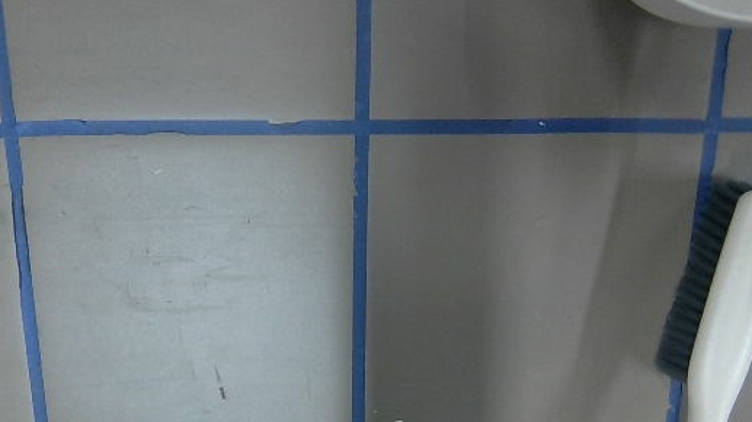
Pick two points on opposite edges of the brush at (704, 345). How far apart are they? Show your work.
Physical size ≈ 6.5 cm
Edge pixels: (663, 334), (750, 358)
Size in pixels = √((750 - 663)² + (358 - 334)²) = 90 px
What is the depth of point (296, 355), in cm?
49.9
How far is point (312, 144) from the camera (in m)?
0.462
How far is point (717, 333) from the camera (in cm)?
43.9
